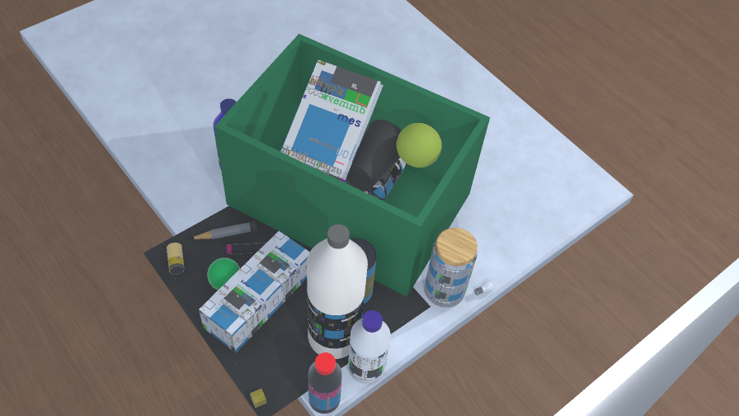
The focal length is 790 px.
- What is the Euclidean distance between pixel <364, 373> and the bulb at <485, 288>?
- I get 0.27 m.
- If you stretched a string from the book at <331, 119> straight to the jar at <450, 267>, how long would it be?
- About 0.32 m, straight-line.
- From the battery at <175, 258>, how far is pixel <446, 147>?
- My estimate is 0.52 m.
